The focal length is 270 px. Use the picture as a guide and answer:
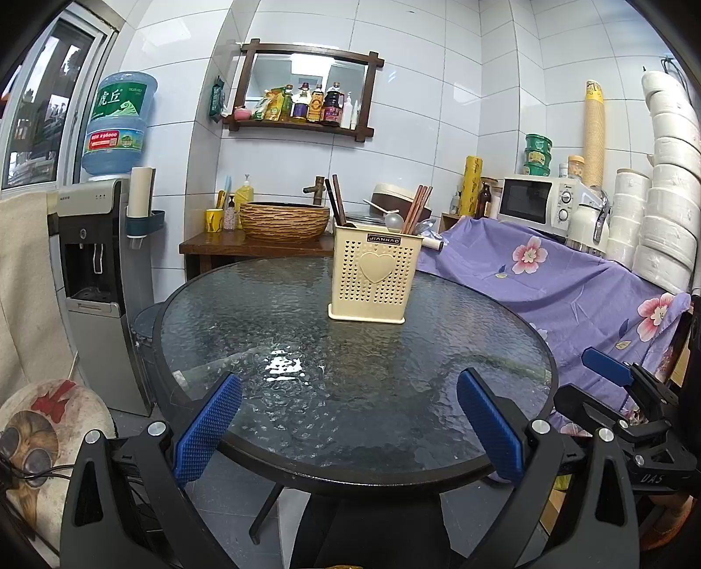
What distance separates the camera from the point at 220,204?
1177 millimetres

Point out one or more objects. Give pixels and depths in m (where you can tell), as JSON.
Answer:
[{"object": "round cushioned stool", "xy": [40, 420]}, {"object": "microwave", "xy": [539, 204], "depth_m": 0.885}, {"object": "water dispenser", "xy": [94, 280]}, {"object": "purple flowered cloth", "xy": [570, 280], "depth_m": 0.639}, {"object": "wooden side table", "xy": [246, 245], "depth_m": 0.915}, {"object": "woven basin", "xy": [284, 221], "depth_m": 0.940}]

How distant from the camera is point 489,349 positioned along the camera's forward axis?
416mm

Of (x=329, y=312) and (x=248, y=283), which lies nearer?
(x=329, y=312)

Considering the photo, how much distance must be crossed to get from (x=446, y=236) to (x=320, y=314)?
1.006m

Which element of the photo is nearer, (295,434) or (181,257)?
(295,434)

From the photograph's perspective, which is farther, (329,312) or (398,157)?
(398,157)

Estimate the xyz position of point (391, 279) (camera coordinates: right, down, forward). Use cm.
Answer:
(6.7, -2.5, 43.8)

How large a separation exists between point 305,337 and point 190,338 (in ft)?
0.564

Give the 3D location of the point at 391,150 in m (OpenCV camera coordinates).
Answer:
(0.229, -0.791, 1.319)

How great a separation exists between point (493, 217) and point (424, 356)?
3.670 feet

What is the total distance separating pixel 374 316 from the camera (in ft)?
1.516

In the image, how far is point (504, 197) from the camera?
1107 mm

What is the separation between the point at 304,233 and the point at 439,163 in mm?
963

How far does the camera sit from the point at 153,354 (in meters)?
0.282

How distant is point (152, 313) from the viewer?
838 mm

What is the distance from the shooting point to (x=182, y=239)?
89.7 centimetres

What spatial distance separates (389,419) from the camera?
25.3 centimetres
